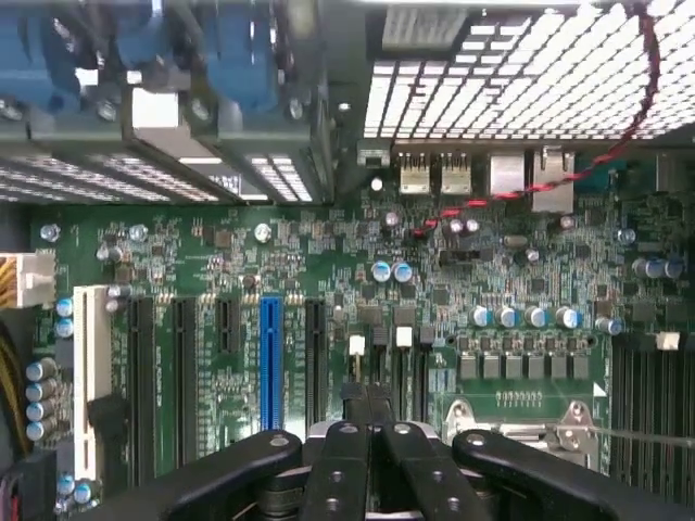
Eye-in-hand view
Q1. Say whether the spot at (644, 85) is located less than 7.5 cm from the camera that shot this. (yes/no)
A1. No

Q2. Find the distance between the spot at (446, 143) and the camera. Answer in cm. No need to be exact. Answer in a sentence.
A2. The z-distance from the camera to the spot at (446, 143) is 17 cm.

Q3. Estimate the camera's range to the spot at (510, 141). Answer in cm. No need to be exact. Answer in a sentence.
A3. The depth of the spot at (510, 141) is 16 cm.

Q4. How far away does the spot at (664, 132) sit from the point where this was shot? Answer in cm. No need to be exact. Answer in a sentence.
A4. The estimated depth of the spot at (664, 132) from the camera is 16 cm.

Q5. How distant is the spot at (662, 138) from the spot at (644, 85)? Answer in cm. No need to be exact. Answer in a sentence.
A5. The spot at (662, 138) lies at a distance from the spot at (644, 85) of about 7 cm.

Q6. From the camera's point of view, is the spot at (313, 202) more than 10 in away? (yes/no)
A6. No

